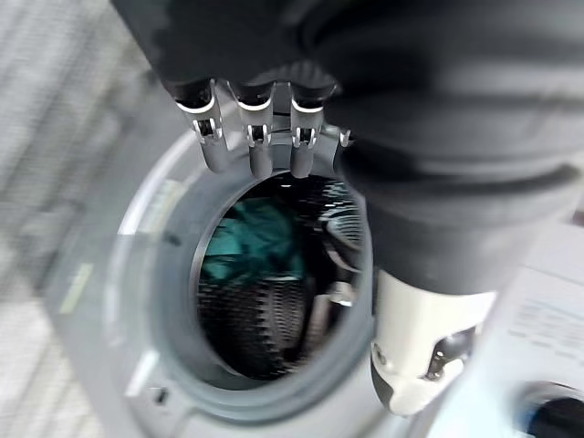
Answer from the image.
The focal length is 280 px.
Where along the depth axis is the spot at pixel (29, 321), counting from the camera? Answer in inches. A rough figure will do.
It's roughly 22 inches from the lens.
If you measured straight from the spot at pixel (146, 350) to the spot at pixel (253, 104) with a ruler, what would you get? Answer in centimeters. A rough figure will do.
Approximately 37 centimeters.
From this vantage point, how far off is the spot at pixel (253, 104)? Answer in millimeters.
Roughly 139 millimeters.
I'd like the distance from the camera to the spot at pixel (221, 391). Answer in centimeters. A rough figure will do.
Around 31 centimeters.
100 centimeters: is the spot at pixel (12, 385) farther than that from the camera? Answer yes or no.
No
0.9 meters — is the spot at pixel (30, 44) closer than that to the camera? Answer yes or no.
Yes
